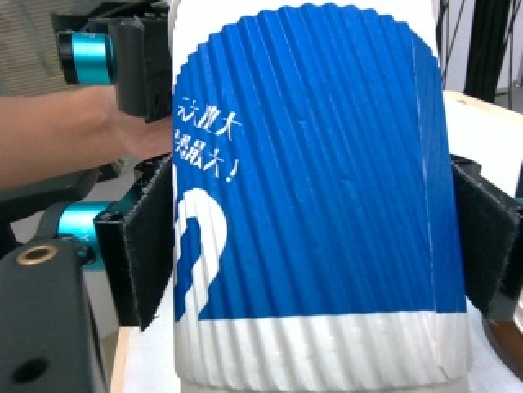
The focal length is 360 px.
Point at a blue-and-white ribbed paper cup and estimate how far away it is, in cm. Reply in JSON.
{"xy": [319, 289], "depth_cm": 6.8}
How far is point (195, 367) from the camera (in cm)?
7.1
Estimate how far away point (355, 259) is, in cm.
6.8
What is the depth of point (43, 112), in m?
0.30
